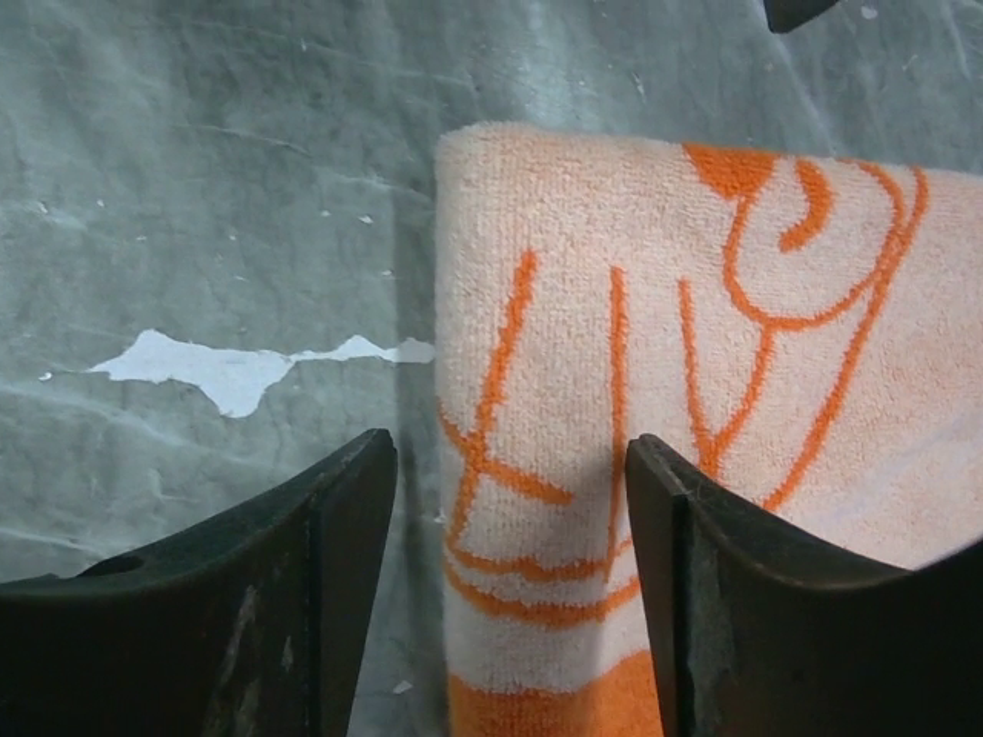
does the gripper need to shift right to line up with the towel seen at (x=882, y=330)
yes
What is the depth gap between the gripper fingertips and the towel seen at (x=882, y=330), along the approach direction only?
I'd say 4.7 centimetres.
